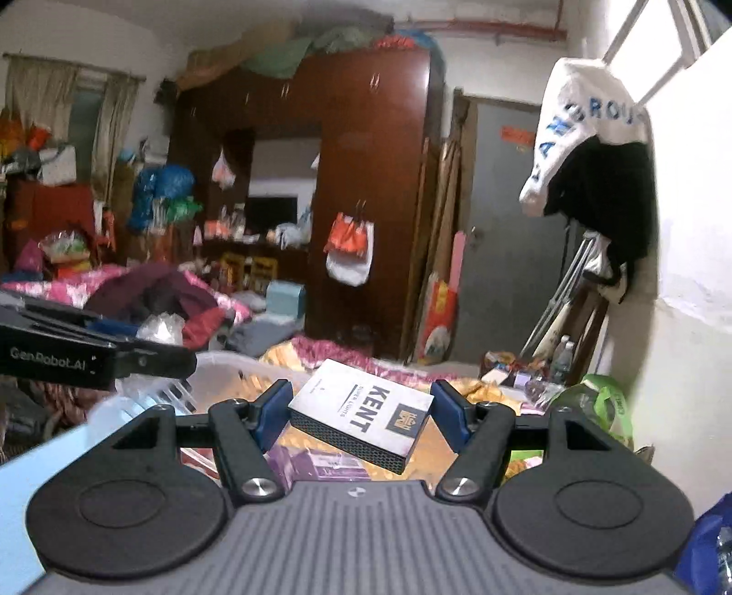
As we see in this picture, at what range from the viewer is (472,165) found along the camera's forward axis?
2251 millimetres

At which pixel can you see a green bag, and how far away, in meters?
(599, 402), 0.493 meters

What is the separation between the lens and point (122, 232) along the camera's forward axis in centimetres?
274.0

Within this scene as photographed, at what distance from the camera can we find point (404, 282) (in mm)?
2276

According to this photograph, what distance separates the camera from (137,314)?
0.95m

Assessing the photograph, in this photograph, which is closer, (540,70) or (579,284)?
(579,284)

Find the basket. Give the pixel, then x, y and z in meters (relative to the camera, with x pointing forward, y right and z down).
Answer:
[219,365], at (0.333, -0.151, 0.061)

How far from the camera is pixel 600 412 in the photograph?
48.2cm

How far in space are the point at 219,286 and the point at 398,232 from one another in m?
1.41

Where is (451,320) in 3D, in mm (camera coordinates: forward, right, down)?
(2444, 648, 98)

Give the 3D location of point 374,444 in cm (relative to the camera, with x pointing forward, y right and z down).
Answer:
(11.4, 0.4, 4.8)

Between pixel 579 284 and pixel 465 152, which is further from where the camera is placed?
pixel 465 152

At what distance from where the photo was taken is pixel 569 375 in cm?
117.3

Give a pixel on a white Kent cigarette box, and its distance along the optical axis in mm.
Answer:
(367, 404), 125 mm

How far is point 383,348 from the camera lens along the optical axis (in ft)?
7.89

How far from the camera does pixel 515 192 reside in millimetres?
2166

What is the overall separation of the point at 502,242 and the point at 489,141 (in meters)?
0.75

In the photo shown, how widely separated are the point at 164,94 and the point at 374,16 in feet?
8.04

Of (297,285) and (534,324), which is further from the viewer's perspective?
(297,285)

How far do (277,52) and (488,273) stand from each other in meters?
2.52
